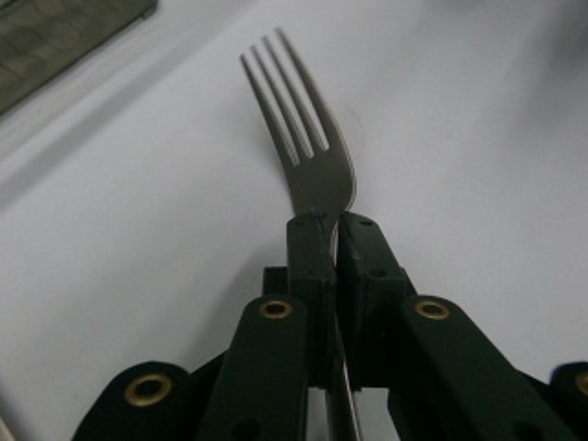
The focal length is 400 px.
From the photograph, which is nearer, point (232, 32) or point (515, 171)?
point (515, 171)

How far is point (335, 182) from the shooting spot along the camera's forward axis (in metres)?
0.12

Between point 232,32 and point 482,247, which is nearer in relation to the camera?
point 482,247

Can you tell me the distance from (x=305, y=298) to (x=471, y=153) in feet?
0.33

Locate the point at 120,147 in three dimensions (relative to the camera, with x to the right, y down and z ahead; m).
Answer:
(-0.061, -0.026, 0.141)

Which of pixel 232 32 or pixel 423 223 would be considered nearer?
pixel 423 223

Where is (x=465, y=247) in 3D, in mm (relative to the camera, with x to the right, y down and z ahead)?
(55, 8, 126)

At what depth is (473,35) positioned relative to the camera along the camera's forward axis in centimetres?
17.6

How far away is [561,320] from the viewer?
11.6 cm

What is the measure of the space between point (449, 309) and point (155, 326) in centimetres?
8.0

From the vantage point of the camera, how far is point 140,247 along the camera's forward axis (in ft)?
0.40

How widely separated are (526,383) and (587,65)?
0.569 ft

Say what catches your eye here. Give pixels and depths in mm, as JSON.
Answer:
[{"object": "slim steel fork", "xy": [309, 157], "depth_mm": 127}]

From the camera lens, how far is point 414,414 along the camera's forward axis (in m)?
0.06

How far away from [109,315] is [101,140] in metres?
0.07

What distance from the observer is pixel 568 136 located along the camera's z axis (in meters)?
0.15

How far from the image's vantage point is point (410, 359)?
6.3cm

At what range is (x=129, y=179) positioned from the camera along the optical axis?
5.31 inches
